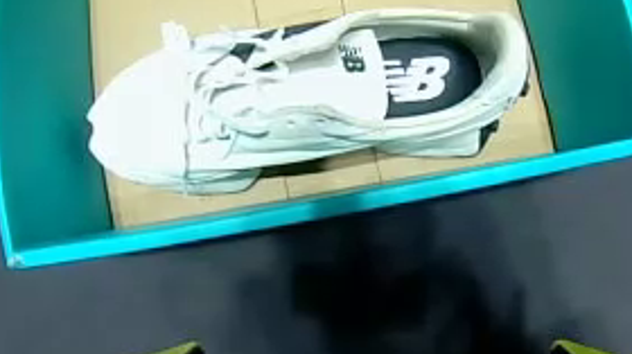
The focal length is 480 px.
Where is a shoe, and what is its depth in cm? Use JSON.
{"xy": [215, 111], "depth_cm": 25.1}
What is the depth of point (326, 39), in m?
0.256
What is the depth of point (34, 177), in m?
0.231
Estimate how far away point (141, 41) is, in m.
0.336
